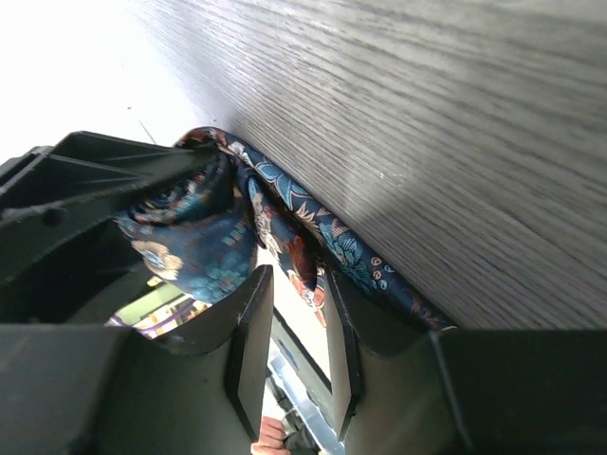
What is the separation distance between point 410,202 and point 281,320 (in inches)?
11.99

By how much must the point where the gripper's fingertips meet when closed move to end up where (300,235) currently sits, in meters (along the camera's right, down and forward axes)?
(0.001, -0.015, -0.007)

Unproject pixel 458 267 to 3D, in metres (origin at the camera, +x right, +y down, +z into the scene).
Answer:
(0.034, 0.009, 0.082)

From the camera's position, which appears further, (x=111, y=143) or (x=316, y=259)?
(x=111, y=143)

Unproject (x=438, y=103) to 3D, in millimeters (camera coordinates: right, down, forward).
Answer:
(23, -22, 65)

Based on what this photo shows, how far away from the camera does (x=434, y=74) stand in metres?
0.062

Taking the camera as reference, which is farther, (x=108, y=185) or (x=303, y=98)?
(x=108, y=185)

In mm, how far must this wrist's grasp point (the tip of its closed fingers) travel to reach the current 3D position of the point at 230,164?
62

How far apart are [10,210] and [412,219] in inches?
6.15

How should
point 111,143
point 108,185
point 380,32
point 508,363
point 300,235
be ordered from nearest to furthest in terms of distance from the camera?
point 508,363
point 380,32
point 300,235
point 108,185
point 111,143

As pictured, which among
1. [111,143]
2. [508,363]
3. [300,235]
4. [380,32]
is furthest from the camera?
[111,143]

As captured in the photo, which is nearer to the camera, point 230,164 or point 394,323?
point 394,323

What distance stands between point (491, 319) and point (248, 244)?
11.5cm

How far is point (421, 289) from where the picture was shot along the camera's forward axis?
0.101m

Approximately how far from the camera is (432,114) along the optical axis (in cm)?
6.7

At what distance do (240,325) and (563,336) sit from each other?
0.064 metres

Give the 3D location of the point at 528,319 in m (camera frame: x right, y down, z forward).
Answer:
(0.043, 0.018, 0.071)

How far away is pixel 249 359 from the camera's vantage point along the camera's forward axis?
0.276 feet

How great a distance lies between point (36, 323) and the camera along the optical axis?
167mm

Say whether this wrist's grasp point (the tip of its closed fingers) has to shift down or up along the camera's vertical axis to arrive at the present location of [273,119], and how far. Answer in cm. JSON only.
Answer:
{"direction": "up", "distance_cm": 5.6}

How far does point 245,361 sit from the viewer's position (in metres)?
0.078

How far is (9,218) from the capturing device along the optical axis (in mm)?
136

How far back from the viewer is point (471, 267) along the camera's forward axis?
0.257 feet

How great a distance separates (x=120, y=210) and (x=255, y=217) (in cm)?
5.8

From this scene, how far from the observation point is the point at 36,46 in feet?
1.983

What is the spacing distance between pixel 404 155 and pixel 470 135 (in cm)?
1.9

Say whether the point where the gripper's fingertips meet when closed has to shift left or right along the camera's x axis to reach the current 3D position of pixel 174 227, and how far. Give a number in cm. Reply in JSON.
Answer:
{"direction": "left", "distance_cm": 5.1}
